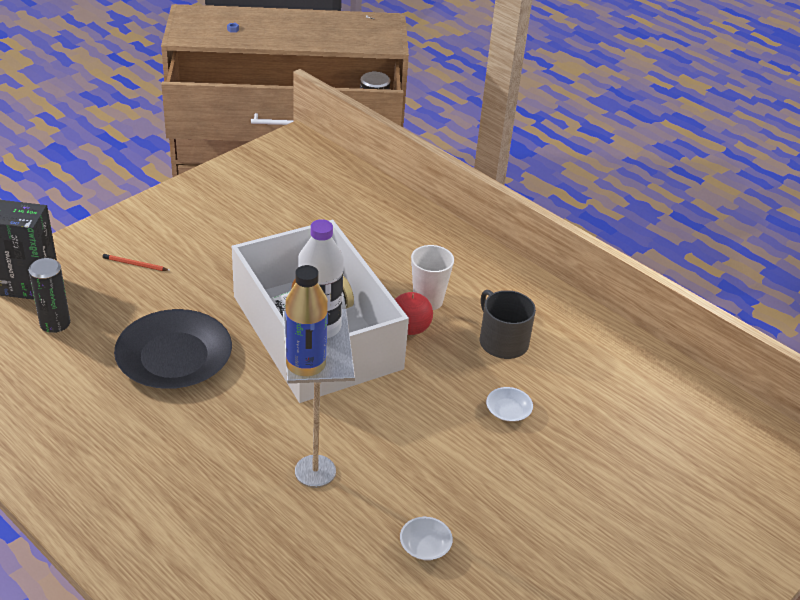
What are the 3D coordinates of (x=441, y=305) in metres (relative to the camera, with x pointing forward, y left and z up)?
(2.092, -0.078, -0.010)

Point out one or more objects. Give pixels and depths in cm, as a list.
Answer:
- bowl (509,404): 190.3 cm
- can (49,295): 191.1 cm

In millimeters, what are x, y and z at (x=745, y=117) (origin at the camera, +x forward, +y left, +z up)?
(4284, -1326, 701)

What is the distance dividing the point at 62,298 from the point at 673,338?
1.09 meters

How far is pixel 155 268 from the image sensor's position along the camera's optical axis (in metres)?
2.12

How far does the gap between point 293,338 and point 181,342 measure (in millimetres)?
534

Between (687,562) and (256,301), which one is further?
(256,301)

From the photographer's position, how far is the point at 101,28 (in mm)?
4500

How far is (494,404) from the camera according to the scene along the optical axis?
190.0 centimetres

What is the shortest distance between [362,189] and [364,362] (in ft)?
1.89

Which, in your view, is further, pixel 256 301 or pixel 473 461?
pixel 256 301

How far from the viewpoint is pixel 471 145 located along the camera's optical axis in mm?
4015

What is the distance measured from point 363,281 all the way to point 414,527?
1.631 ft

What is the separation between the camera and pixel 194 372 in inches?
75.32

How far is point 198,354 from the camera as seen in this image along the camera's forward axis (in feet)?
6.39

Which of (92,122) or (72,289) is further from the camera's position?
(92,122)

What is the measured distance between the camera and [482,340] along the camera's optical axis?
200.5 centimetres

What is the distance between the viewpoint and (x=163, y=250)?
7.105 feet
